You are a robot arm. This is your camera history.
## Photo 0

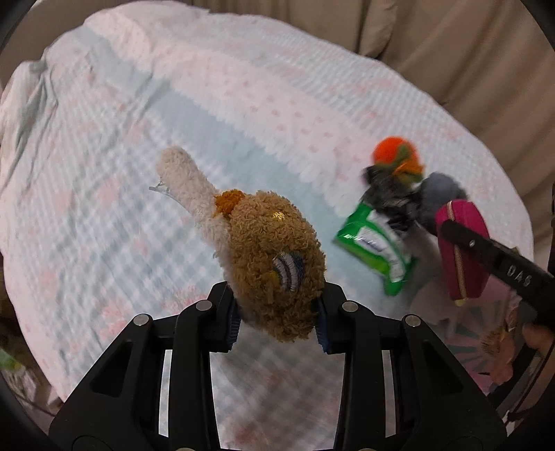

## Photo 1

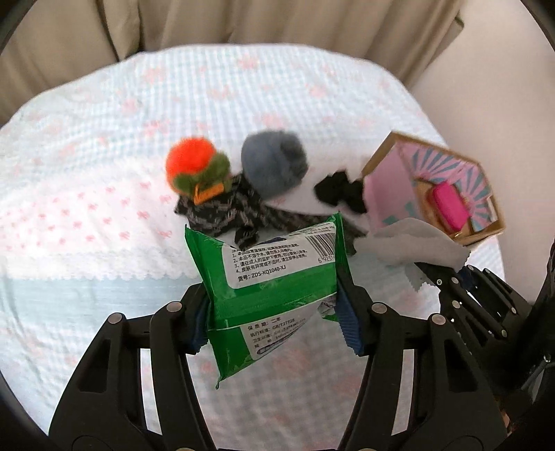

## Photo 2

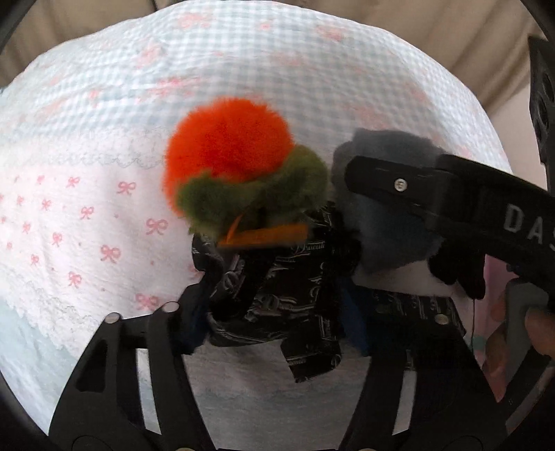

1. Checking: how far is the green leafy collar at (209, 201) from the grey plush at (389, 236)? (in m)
0.078 m
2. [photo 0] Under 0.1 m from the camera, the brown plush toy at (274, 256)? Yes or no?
yes
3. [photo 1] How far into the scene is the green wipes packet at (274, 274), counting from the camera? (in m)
0.091 m
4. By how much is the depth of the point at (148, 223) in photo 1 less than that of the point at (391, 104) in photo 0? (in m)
0.161 m
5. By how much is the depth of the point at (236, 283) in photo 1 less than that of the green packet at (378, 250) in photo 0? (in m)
0.125 m
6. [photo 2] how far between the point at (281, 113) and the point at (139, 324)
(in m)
0.176 m
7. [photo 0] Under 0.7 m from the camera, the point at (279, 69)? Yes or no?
yes
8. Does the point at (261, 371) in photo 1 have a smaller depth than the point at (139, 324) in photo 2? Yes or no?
no
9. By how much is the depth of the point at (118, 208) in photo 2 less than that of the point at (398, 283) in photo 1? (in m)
0.156 m
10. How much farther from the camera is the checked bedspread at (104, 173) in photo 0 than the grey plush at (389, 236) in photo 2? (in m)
0.137 m
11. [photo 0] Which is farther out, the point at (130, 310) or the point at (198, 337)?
the point at (130, 310)
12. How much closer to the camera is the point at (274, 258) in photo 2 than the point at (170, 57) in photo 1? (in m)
0.232 m
